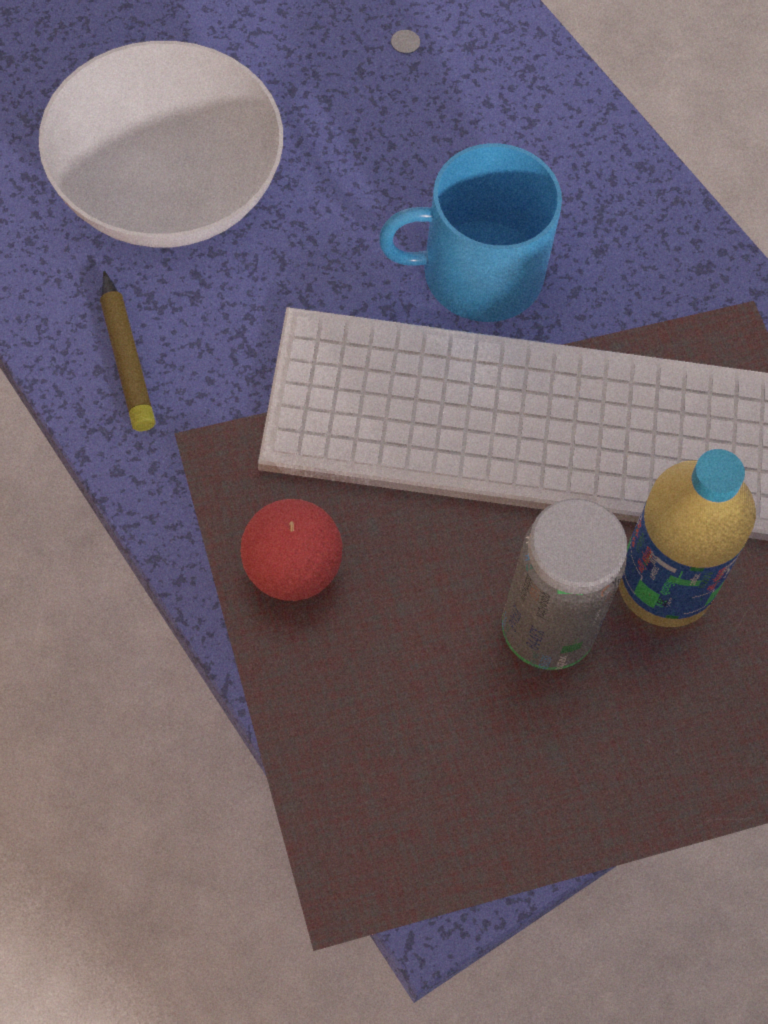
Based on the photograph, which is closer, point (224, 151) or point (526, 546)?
point (526, 546)

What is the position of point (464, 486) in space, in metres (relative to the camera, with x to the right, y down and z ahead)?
(0.056, -0.018, 1.214)

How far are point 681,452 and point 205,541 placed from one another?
0.341 m

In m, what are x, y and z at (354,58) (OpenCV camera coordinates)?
(-0.024, -0.362, 1.391)

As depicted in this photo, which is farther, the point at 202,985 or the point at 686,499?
the point at 202,985

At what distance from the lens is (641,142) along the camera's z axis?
4.490 ft

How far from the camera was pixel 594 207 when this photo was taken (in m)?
1.340

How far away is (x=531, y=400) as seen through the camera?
1.243m

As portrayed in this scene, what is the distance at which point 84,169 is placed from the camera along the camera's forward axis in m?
1.311

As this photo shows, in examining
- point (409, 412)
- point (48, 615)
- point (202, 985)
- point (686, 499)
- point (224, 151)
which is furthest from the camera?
point (48, 615)

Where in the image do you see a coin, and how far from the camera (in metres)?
(405, 41), 1.399 metres

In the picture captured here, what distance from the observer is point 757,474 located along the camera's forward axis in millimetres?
1226

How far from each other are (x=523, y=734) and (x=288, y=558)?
195 mm

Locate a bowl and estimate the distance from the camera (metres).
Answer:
(161, 142), 1.341 metres

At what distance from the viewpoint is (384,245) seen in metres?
1.256

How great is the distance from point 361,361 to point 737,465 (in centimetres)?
31.2

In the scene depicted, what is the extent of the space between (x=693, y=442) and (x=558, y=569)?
0.234 meters

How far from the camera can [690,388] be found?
1254 mm

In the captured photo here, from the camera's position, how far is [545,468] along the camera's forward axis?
122.0 centimetres
